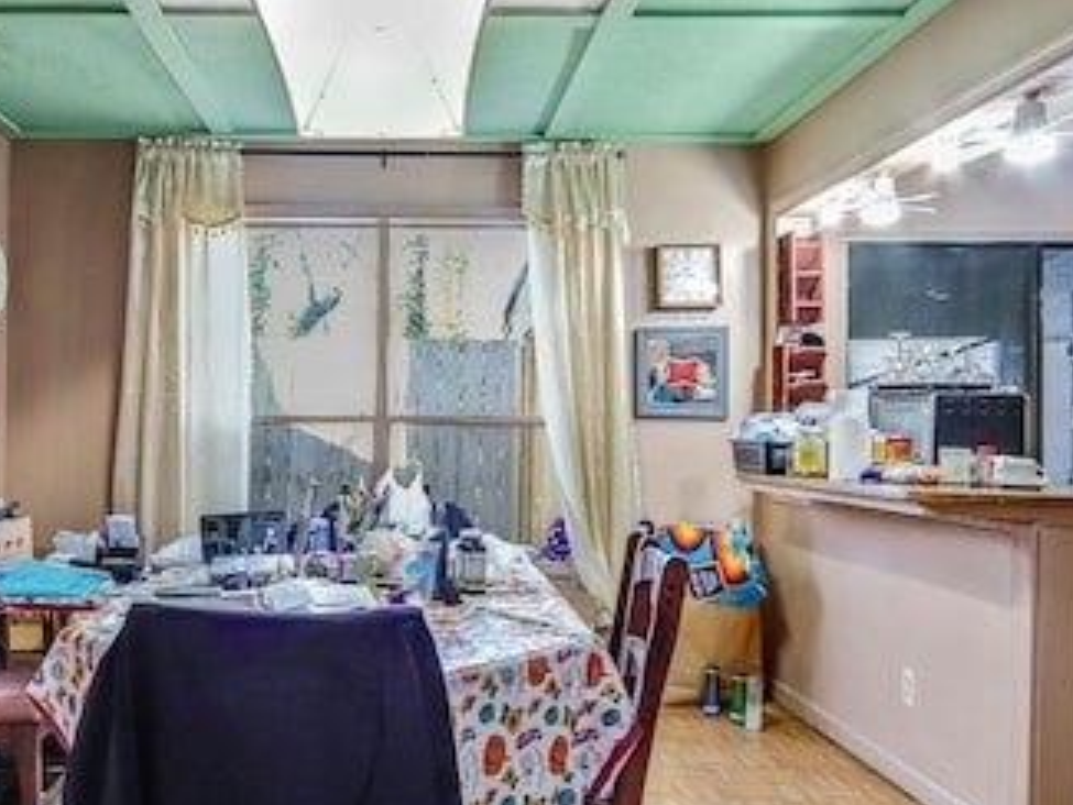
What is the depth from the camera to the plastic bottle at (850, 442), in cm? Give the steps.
Opposite edges: (852, 412), (846, 482)
Real size parallel to the image plane ≈ 26.1 cm
Size in the image = sqrt((852 - 846)^2 + (482 - 412)^2) = 70 px
Focal length ≈ 960 px
Distance from the camera = focal length * real size / size in the image = 960 * 26.1 / 70 = 357.9 cm
